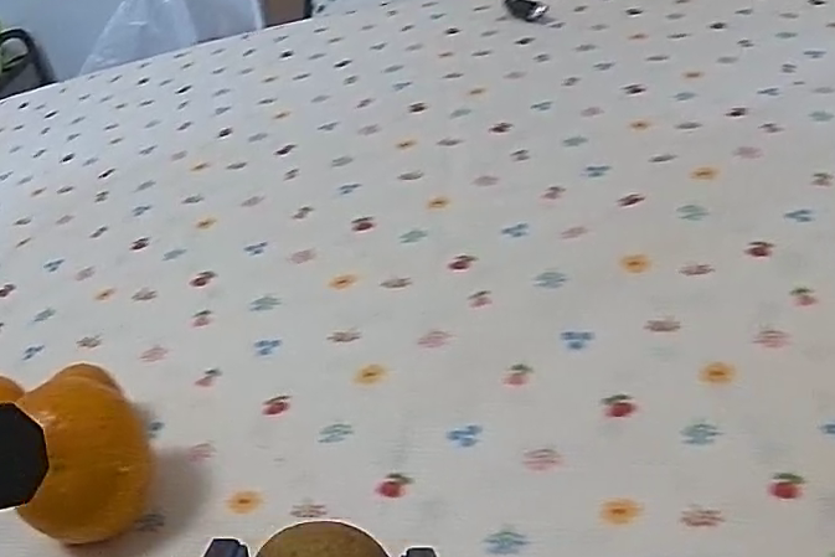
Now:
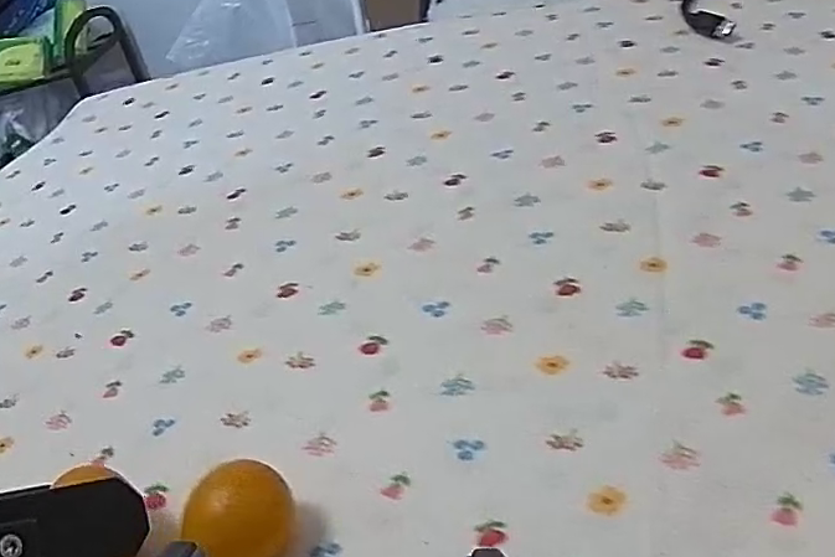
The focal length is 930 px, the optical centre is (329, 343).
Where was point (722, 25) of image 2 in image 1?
[537, 9]
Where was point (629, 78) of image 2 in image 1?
[448, 59]
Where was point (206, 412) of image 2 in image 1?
[68, 340]
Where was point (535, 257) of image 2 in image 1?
[342, 204]
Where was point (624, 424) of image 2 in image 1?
[395, 321]
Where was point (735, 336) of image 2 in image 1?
[496, 251]
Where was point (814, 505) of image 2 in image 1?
[545, 370]
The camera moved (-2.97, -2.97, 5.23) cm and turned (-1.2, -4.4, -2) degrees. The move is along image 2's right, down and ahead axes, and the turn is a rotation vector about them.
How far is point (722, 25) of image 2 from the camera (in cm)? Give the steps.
Match in image 1: (537, 9)
Lens distortion: too large to triangulate
Depth by eye ≈ 35.1 cm
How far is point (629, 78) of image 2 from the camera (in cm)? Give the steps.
Match in image 1: (448, 59)
Lens distortion: too large to triangulate
Depth by eye ≈ 34.5 cm
